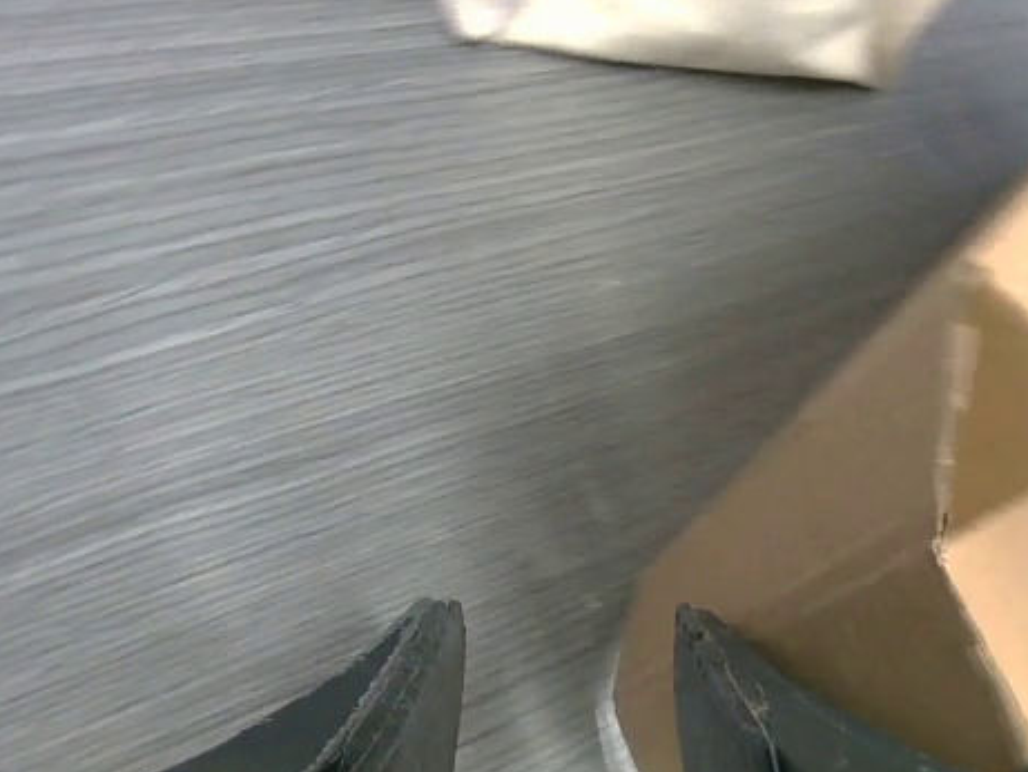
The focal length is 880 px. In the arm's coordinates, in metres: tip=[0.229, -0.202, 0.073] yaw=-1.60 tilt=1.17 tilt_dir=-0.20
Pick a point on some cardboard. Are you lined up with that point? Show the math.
Cardboard: at (908, 567)
Going straight down, the gripper lands at: (471, 657)
Gap right in the picture: about 0.020 m
Gap up in the picture: about 0.000 m
Picture right, in the arm's axes = (cos(yaw), sin(yaw)) = (cos(-1.60), sin(-1.60)) = (-0.029, -1.000)
Picture up, in the arm's axes = (-sin(yaw), cos(yaw)) = (1.000, -0.029)
Move = gap right * picture right + gap up * picture up = 0.020 * (-0.029, -1.000) + 0.000 * (1.000, -0.029) = (-0.001, -0.020) m
New position = tip + move = (0.229, -0.202) + (-0.001, -0.020) = (0.228, -0.222) m
Distance to move = sqrt((-0.001)^2 + (-0.020)^2) = 0.02002 m
Lined up (within 0.02 m)? 0.02002 >= 0.02, so no
